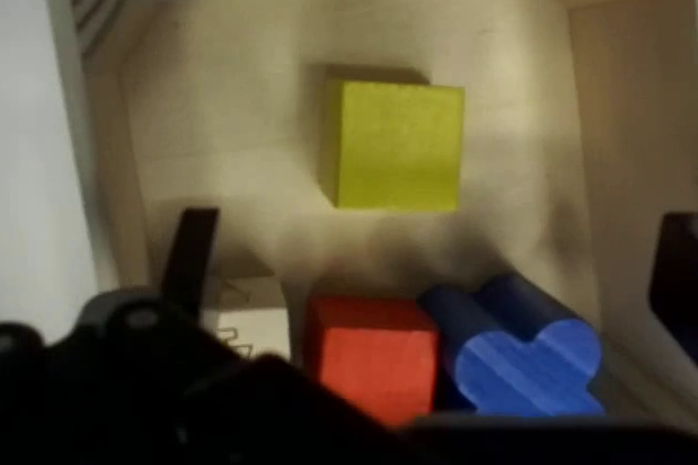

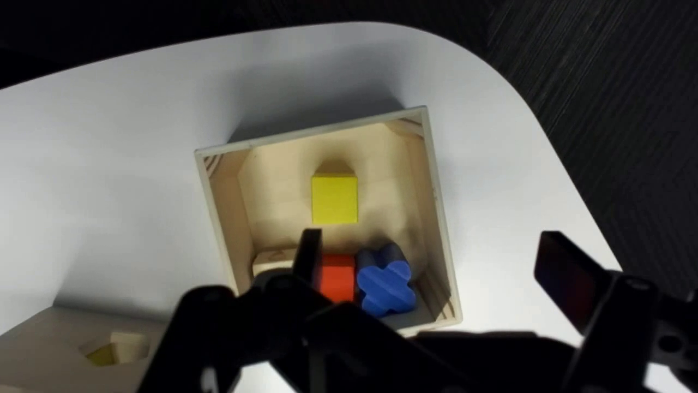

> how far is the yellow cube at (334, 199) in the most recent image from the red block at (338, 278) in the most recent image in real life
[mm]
53 millimetres or so.
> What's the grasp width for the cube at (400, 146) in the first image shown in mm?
Probably around 30 millimetres.
